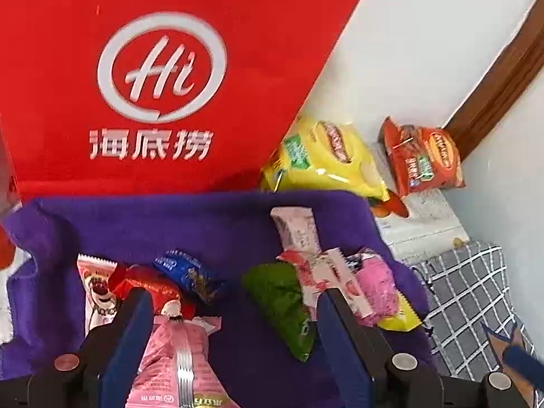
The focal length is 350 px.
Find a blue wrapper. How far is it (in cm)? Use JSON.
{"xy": [186, 271], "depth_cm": 25.9}
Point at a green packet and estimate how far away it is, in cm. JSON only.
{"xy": [270, 283], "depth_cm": 26.4}
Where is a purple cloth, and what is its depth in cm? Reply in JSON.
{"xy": [280, 392], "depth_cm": 24.7}
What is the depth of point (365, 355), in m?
0.077
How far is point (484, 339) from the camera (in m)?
0.343
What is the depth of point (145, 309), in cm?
10.5
